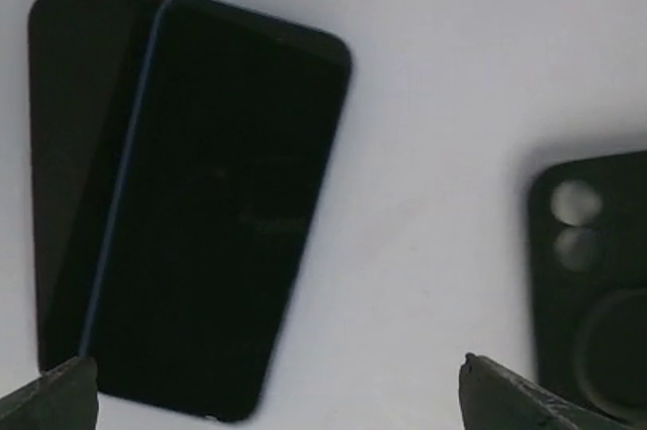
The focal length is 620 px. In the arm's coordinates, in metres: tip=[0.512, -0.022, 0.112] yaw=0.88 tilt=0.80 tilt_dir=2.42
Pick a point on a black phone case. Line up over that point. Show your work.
Black phone case: pixel (639, 301)
Going straight down, the gripper lands at: (267, 320)
Offset right in the picture ≈ 0.143 m
Offset up in the picture ≈ 0.006 m
Picture right, in the arm's axes = (cos(yaw), sin(yaw)) = (cos(0.88), sin(0.88)) = (0.637, 0.771)
Picture up, in the arm's axes = (-sin(yaw), cos(yaw)) = (-0.771, 0.637)
Move = offset right × picture right + offset up × picture up = 0.143 × (0.637, 0.771) + 0.006 × (-0.771, 0.637) = (0.086, 0.114) m
New position = tip + move = (0.512, -0.022) + (0.086, 0.114) = (0.598, 0.092) m
Distance to move = √(0.086² + 0.114²) = 0.143 m
Lined up already (within 0.02 m)? 0.143 ≥ 0.02, so no
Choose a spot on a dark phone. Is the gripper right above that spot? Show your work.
Dark phone: pixel (193, 206)
Going straight down, the gripper lands at: (267, 320)
Offset right in the picture ≈ -0.028 m
Offset up in the picture ≈ 0.043 m
Picture right, in the arm's axes = (cos(yaw), sin(yaw)) = (cos(0.88), sin(0.88)) = (0.637, 0.771)
Picture up, in the arm's axes = (-sin(yaw), cos(yaw)) = (-0.771, 0.637)
Move = offset right × picture right + offset up × picture up = -0.028 × (0.637, 0.771) + 0.043 × (-0.771, 0.637) = (-0.051, 0.006) m
New position = tip + move = (0.512, -0.022) + (-0.051, 0.006) = (0.461, -0.016) m
Distance to move = √((-0.051)² + 0.006²) = 0.051 m
Lined up (within 0.02 m)? 0.051 ≥ 0.02, so no
